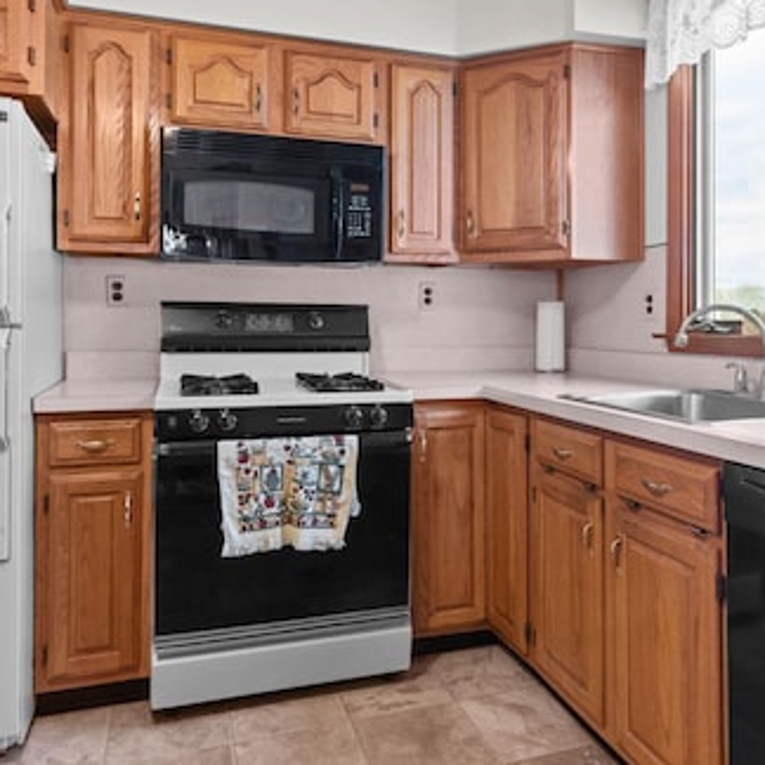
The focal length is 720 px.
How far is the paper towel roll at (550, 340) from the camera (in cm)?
310.4
